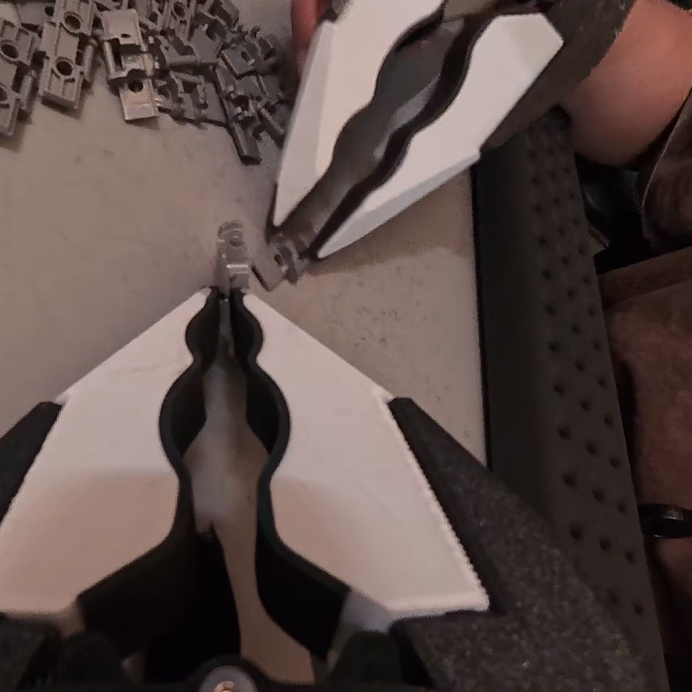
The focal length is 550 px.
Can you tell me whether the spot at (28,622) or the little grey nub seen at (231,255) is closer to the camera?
spot at (28,622)
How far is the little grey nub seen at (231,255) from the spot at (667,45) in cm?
36.9
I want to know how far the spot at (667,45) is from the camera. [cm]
39.3
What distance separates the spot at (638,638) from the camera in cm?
25.5
